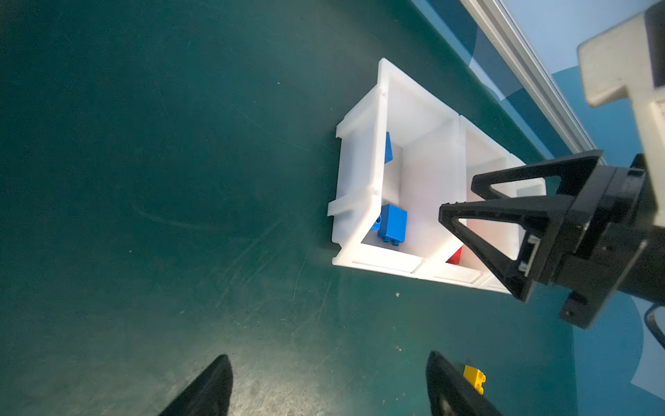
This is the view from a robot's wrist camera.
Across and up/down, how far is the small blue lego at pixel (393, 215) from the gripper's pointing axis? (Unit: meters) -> right 0.08 m, down 0.03 m
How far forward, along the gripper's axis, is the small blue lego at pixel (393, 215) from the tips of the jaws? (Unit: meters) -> 0.19 m
